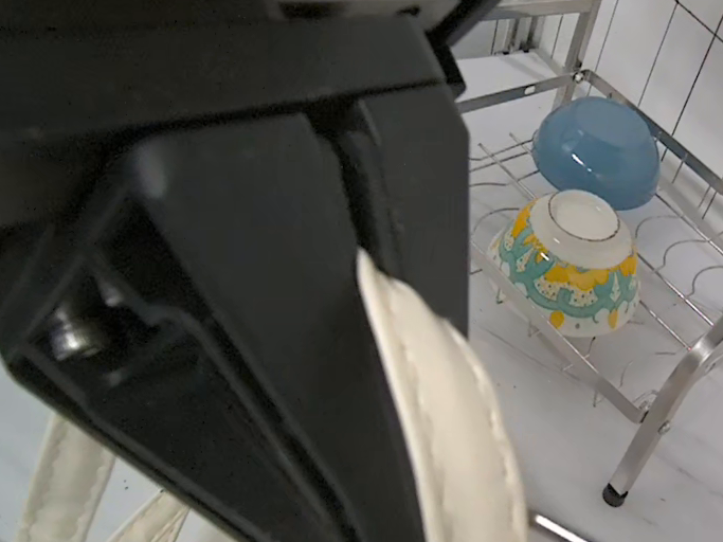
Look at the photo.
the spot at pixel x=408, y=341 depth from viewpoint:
8.6 cm
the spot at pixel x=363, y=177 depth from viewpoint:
9.8 cm
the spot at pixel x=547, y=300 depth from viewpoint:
47.1 cm
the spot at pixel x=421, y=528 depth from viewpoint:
9.9 cm
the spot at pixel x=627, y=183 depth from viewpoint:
56.0 cm
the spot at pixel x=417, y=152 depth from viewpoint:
10.3 cm
